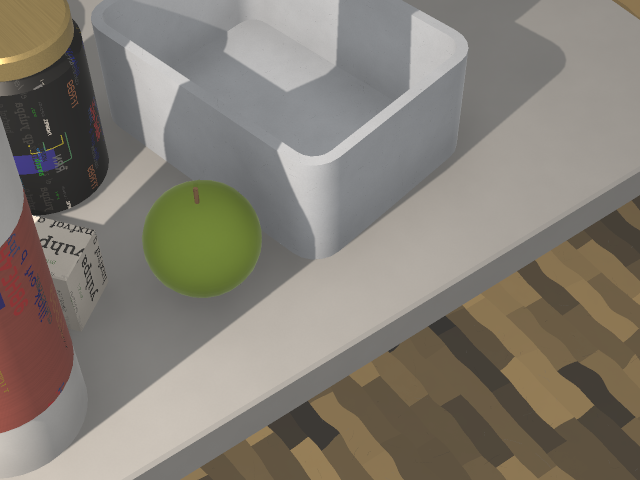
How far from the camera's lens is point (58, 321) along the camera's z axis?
49.2cm

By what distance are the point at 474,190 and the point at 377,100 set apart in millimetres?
91

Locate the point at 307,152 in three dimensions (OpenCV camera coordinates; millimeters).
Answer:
(-7, -52, 659)

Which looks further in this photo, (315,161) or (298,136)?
(298,136)

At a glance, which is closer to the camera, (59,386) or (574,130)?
(59,386)

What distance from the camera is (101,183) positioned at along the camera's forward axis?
64.0cm

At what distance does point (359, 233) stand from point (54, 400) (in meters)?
0.199

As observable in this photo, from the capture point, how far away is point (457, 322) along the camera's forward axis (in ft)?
4.764

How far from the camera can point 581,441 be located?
133.8 centimetres

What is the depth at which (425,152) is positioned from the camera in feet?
2.067

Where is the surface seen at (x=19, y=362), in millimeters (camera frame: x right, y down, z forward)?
(-127, 52, 470)

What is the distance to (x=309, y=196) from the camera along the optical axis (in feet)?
1.872

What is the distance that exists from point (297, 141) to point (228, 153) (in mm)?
77

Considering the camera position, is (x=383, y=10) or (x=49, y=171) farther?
(x=383, y=10)

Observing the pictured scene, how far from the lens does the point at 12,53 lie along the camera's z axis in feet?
1.788

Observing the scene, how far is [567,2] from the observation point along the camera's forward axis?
0.751 m

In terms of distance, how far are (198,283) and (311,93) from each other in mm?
181
